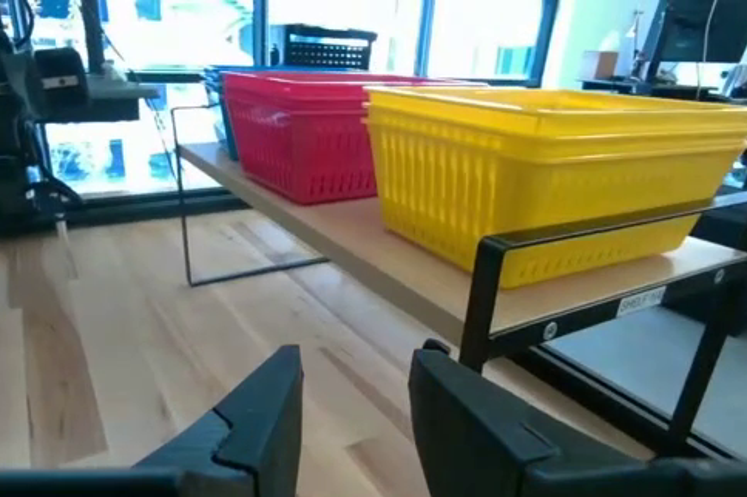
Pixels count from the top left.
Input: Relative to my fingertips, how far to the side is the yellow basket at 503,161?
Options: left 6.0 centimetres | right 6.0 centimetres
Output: right 6.0 centimetres
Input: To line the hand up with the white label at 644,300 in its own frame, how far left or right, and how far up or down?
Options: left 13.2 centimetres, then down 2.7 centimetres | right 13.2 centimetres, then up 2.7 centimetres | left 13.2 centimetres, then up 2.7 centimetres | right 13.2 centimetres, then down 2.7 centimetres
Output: right 13.2 centimetres, then down 2.7 centimetres
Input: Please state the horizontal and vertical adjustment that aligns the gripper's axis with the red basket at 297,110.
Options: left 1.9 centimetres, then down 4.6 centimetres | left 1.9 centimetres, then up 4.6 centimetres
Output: left 1.9 centimetres, then up 4.6 centimetres
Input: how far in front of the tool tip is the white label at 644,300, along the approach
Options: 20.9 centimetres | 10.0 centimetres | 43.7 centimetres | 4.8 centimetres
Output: 10.0 centimetres
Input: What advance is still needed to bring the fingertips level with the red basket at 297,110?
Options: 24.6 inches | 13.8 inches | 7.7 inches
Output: 7.7 inches
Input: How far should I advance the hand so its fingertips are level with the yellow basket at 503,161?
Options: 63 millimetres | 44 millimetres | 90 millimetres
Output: 90 millimetres
